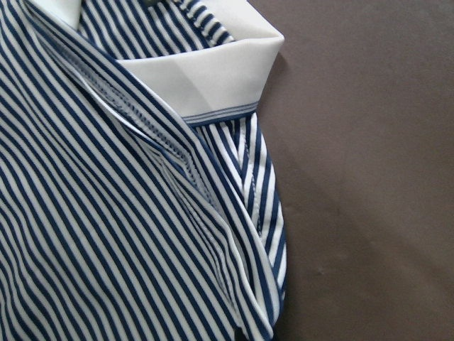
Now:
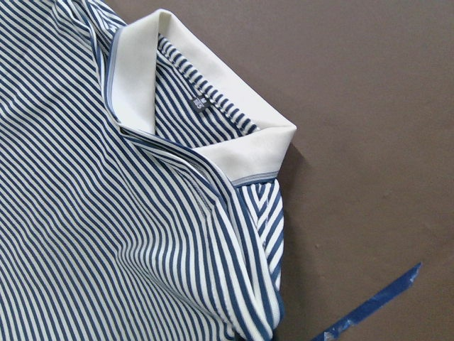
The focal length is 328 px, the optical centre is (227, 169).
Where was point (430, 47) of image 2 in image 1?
out of view
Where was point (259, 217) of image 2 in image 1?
moved
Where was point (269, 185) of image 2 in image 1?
moved
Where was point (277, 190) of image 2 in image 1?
moved
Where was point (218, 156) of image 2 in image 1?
moved
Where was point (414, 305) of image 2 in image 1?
out of view
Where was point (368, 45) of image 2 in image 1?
out of view
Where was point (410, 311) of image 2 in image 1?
out of view
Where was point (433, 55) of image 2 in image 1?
out of view
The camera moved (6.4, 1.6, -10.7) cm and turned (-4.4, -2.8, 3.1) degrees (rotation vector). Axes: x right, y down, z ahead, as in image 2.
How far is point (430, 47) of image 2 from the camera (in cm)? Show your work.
Match in image 1: out of view, so can't triangulate
Estimated depth ~ 24.6 cm
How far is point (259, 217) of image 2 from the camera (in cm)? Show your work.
Match in image 1: it moved, so can't triangulate
Estimated depth ~ 23.7 cm
